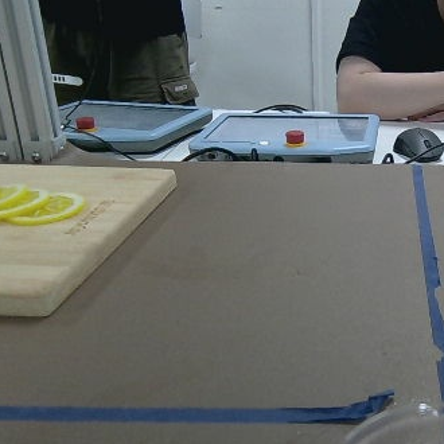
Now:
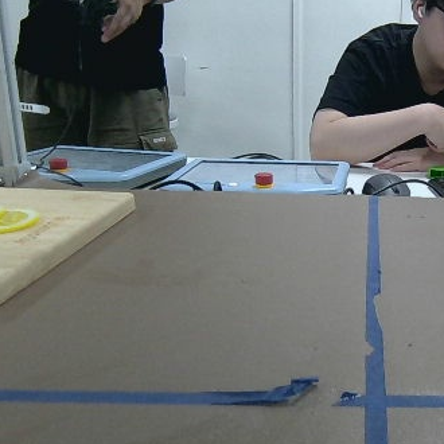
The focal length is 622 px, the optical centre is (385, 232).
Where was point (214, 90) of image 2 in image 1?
[231, 32]
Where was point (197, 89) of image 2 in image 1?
[213, 30]
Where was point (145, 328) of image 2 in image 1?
[209, 331]
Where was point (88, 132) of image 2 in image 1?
[108, 81]
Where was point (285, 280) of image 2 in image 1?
[342, 270]
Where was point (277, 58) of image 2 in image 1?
out of view
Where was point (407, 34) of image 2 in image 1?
out of view
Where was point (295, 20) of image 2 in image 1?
out of view
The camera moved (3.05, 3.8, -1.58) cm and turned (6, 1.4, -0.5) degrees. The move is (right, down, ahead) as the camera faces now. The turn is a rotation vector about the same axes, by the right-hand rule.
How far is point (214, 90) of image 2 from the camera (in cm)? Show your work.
Match in image 1: (231, 32)
Lens distortion: small
With the camera's turn undone = (231, 32) rotated by (-6, -1.4, 0.5) degrees = (221, 99)
Shift in y = 99 - 90 = 9 px, too small to triangulate
Depth by eye ~ 248.7 cm
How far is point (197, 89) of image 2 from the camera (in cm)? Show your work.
Match in image 1: (213, 30)
Lens distortion: small
With the camera's turn undone = (213, 30) rotated by (-6, -1.4, 0.5) degrees = (203, 97)
Shift in y = 97 - 89 = 8 px, too small to triangulate
Depth by eye ~ 248.3 cm
